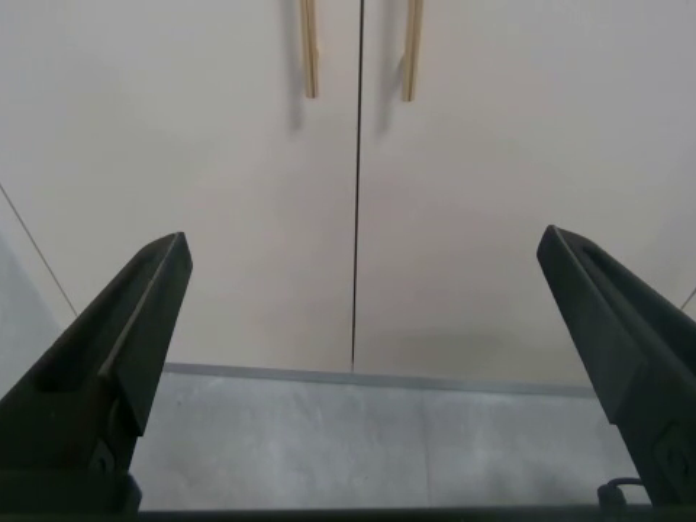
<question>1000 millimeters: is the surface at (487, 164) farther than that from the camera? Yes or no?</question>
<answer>No.</answer>
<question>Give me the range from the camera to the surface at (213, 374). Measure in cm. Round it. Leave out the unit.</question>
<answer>78</answer>
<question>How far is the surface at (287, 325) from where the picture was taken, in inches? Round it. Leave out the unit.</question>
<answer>24</answer>
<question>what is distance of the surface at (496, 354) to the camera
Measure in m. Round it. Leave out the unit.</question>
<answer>0.64</answer>
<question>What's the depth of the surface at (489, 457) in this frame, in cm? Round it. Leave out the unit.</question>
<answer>71</answer>
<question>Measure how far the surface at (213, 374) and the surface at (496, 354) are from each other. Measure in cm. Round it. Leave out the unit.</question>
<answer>45</answer>
